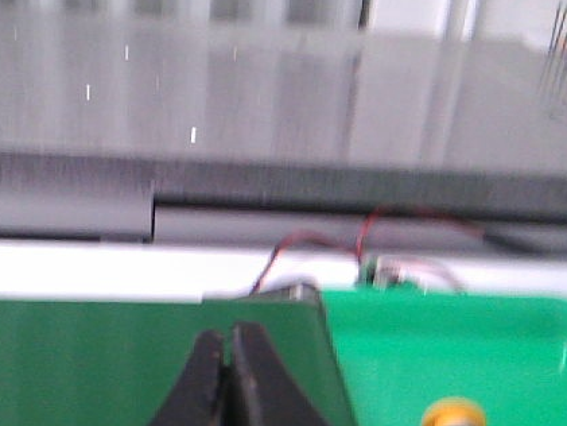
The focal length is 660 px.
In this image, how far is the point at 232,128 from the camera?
0.638 meters

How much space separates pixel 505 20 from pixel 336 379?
0.964m

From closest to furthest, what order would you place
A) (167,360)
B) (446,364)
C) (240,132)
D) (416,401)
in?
(167,360), (416,401), (446,364), (240,132)

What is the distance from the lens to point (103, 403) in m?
0.333

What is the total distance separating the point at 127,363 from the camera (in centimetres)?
36.1

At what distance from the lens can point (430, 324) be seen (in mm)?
527

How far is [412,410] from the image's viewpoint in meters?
0.455

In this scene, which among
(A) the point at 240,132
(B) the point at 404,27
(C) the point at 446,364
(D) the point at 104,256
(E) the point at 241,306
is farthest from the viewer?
(B) the point at 404,27

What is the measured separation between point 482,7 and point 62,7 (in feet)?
2.297

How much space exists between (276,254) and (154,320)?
19.9 cm

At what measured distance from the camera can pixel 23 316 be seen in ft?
1.267

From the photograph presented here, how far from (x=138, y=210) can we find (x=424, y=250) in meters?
0.278

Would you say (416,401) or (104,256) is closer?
(416,401)

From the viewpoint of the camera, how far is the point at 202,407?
85 millimetres

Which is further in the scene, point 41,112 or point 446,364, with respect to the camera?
point 41,112

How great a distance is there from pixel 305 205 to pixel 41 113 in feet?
0.881

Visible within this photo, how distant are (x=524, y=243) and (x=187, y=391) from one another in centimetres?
62.7

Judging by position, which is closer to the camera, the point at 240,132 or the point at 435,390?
the point at 435,390

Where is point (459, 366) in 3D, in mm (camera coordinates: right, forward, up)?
(128, 503, -111)

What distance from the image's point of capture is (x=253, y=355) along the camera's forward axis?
0.100 metres

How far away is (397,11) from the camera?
3.696 feet

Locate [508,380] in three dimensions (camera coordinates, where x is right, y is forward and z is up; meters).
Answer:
(0.158, 0.493, -0.118)

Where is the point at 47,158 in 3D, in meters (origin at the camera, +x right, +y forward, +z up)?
(-0.200, 0.548, 0.046)
